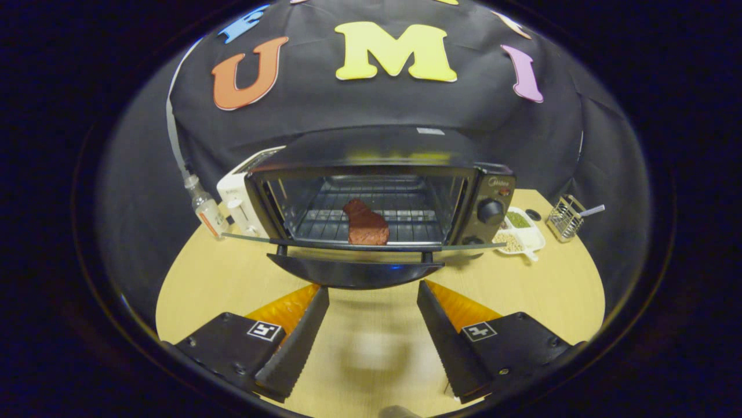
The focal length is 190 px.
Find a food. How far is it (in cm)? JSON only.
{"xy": [367, 224], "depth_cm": 28.6}
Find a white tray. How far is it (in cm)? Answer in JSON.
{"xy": [529, 237], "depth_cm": 30.7}
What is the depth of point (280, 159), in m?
0.21
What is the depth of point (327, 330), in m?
0.20
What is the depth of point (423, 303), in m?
0.13
